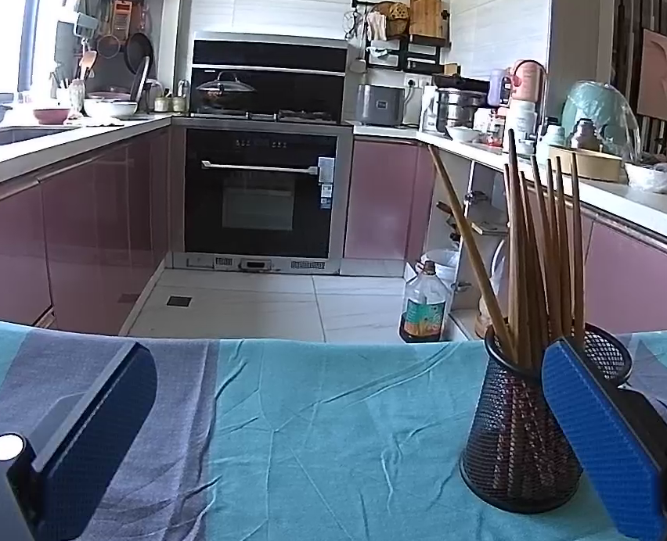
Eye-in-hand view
Of the point at 233,202 and the point at 312,445, which one is farther from the camera?
the point at 233,202
Farther one, the point at 633,370 or the point at 153,26?
the point at 153,26
What's the camera's distance to the oven @ 266,195?
234 centimeters
Compute the depth of the point at 225,63 in camera coordinates.
245 centimeters
